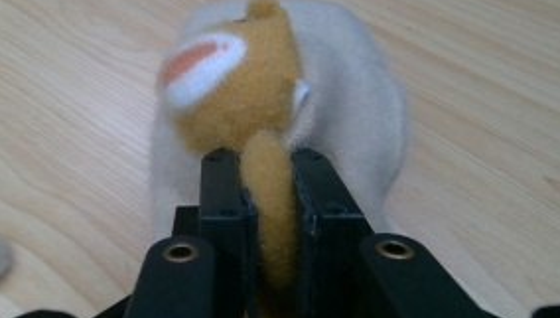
Estimate how far from the lens the cream-and-tan glove located at (280, 101) is. (in centimeters) Leave out the unit.
12.4
What is the direct line distance between the cream-and-tan glove located at (280, 101) and the point at (269, 299) (centimeters)? Leave out the unit.
5.7
which is deeper the point at (403, 202) or the point at (269, 299)
point at (403, 202)
Calculate the distance from the point at (140, 50) to the point at (140, 232). (in centimeters) Leave out the unit.
11.4
Please tell me whether the point at (491, 291) or the point at (140, 50) is farther from the camera.
point at (140, 50)
Is the point at (140, 232) or the point at (549, 4) the nearer one?
point at (140, 232)
Give me the range from the camera to the point at (367, 6). (in centimeters) Leave out the unit.
28.1
How far is the point at (367, 6) to the point at (491, 291) (centimeters)? Leave out the unit.
17.9
